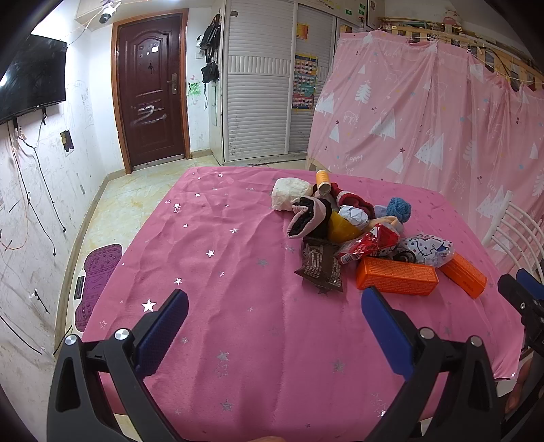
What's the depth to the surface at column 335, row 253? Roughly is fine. Approx. 204 mm.
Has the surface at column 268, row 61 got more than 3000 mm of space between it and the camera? No.
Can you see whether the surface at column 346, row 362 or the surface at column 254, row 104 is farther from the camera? The surface at column 254, row 104.
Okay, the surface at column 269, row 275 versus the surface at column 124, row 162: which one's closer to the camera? The surface at column 269, row 275.
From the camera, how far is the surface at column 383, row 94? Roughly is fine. Approx. 1054 mm.
